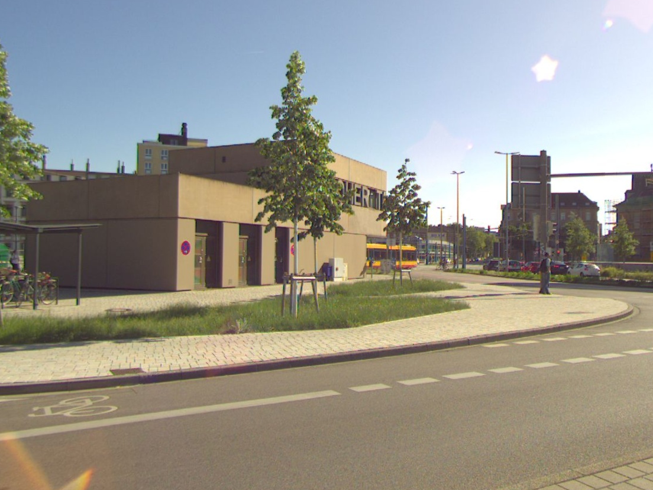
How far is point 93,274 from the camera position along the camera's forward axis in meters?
25.6

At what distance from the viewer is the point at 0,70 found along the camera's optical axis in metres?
12.1

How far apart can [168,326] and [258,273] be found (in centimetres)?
1709

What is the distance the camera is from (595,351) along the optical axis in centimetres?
849

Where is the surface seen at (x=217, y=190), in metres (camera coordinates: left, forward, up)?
(4.76, 25.93, 2.32)

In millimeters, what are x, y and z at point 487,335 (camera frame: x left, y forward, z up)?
(-2932, 10459, -1592)

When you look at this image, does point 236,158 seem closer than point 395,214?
No

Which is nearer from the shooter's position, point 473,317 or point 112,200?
point 473,317

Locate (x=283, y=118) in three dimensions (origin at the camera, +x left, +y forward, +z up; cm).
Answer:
(100, 1371, 285)

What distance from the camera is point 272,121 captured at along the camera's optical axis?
43.3 ft

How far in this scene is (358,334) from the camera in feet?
33.4

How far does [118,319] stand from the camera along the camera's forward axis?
13.4 metres

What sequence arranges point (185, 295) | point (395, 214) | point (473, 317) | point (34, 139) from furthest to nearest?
point (395, 214) > point (185, 295) > point (473, 317) > point (34, 139)

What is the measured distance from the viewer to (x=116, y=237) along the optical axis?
81.9ft

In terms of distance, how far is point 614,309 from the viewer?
14595 mm

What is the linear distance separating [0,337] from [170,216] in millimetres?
13124

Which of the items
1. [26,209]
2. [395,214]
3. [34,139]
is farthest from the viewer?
[26,209]

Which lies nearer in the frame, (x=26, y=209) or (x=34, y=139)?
(x=34, y=139)

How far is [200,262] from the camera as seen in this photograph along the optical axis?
25.5 m

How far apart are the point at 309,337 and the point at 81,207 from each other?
19.3 meters

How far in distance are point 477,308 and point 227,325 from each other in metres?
7.04

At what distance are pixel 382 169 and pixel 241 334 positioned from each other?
33.3m

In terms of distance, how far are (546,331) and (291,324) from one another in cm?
504
